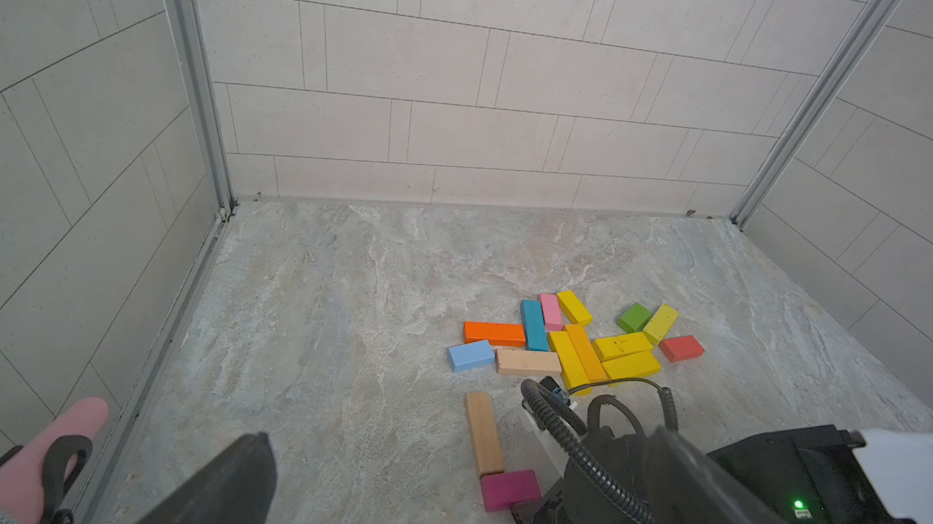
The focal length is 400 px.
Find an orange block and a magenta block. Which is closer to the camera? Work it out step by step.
Orange block: at (503, 334), depth ≈ 56.8 cm
Magenta block: at (507, 489), depth ≈ 41.6 cm
Comparison: 41.6 < 56.8
Answer: magenta block
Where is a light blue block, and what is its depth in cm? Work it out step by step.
Location: (472, 355)
Opposite edges: (451, 360), (492, 350)
Size in pixels = √((492 - 451)² + (360 - 350)²) = 42 px
Physical size ≈ 5.8 cm
Depth = focal length × physical size / size in pixels = 400 × 5.8 / 42 = 55.2 cm
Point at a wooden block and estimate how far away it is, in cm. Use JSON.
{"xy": [479, 409], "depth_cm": 47.6}
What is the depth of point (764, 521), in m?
0.063
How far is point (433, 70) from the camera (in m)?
0.677
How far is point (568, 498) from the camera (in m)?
0.282
